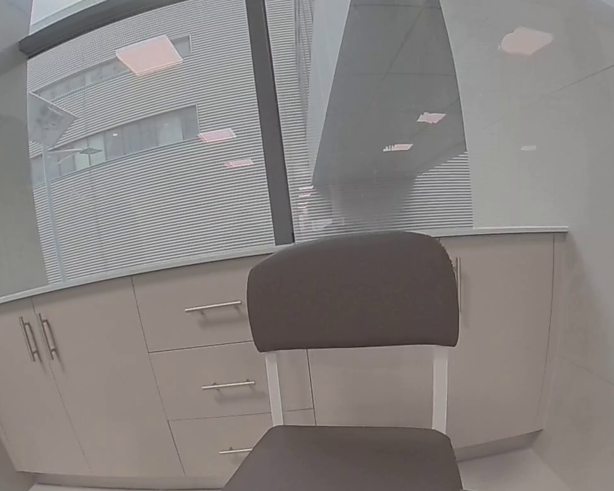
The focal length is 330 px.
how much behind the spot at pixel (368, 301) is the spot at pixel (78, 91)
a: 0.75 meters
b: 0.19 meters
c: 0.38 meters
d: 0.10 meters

a

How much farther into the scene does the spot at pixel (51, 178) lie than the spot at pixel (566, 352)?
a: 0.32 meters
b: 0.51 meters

b

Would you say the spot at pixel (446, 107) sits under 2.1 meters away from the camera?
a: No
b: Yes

b

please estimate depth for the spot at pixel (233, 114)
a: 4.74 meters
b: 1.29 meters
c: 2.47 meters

b

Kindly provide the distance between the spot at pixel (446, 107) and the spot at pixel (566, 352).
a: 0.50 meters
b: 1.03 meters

b

